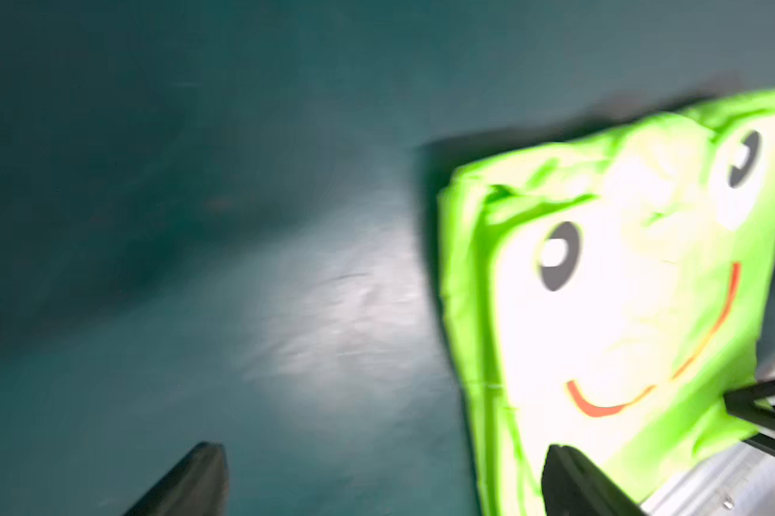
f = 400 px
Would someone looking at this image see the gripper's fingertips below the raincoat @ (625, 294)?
Yes.
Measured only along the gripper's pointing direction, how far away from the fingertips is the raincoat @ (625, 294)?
9.7 cm.
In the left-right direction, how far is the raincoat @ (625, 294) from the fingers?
Right: 11.3 cm.
